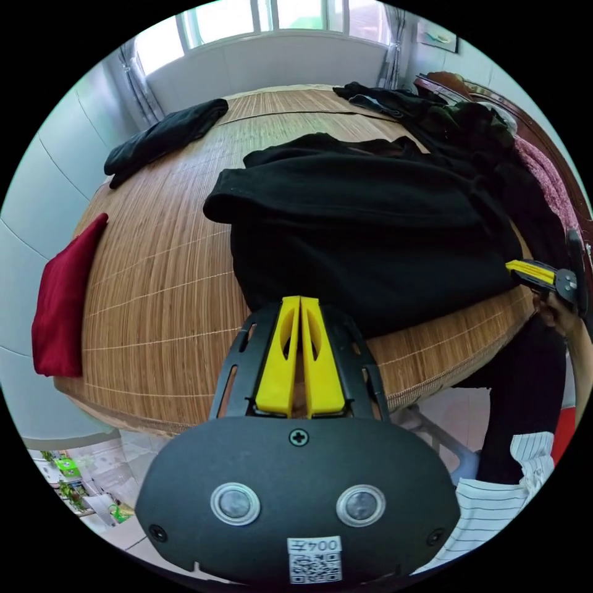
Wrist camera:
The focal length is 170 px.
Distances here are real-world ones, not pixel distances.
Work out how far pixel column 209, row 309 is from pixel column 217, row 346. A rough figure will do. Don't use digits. Six centimetres
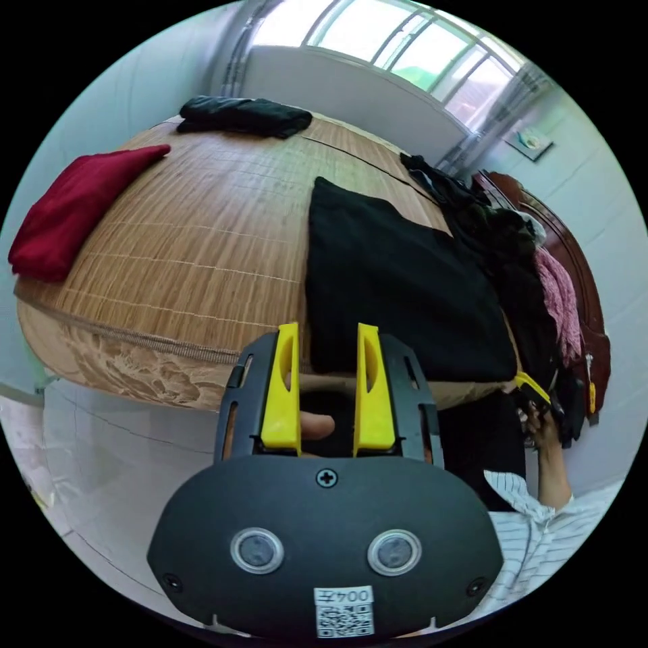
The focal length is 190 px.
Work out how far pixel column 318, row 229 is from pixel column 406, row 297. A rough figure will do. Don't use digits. Twenty-three centimetres
